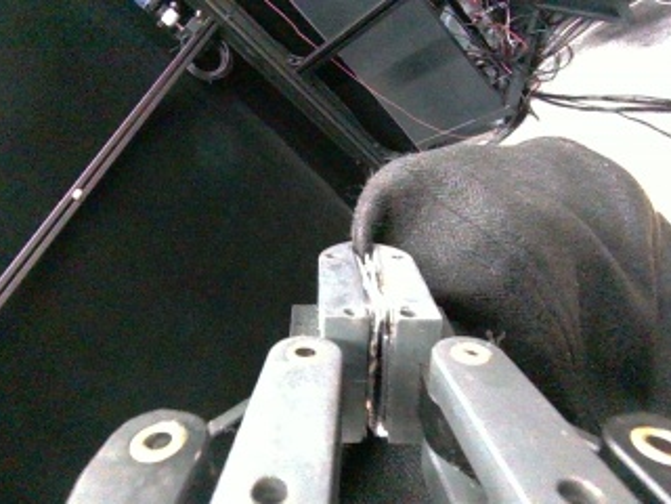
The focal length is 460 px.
**How far does the camera sit from the point at (x=424, y=112)?**
~179 cm

**Tell me the distance from the viewpoint to the point at (x=137, y=173).**
~127 cm

**Camera-to-point at (x=45, y=87) range?**
~115 cm

**distance from camera to the point at (x=521, y=40)?**
~187 cm

**How far apart are the point at (x=45, y=87) and the point at (x=424, y=112) in real space, point to point?**
~128 cm

**What distance separates the point at (x=300, y=181) from the camera?**
~163 cm

